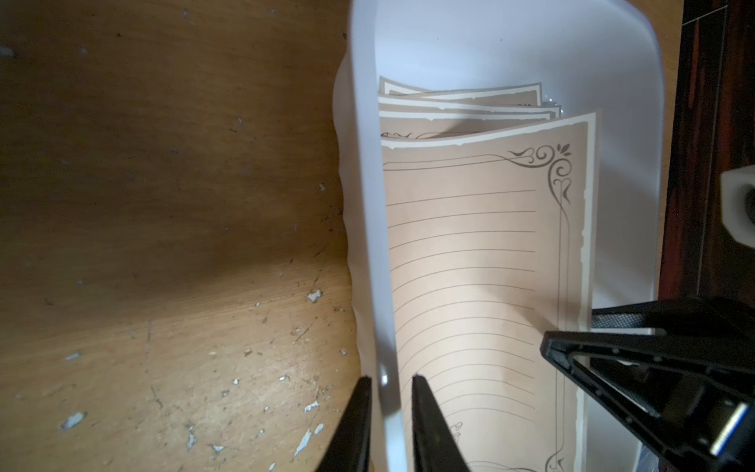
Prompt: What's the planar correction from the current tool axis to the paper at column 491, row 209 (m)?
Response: The alignment correction needed for the paper at column 491, row 209 in the gripper's frame is 0.070 m to the right and 0.025 m up.

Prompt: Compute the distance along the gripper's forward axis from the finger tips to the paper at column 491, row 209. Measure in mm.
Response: The paper at column 491, row 209: 104 mm.

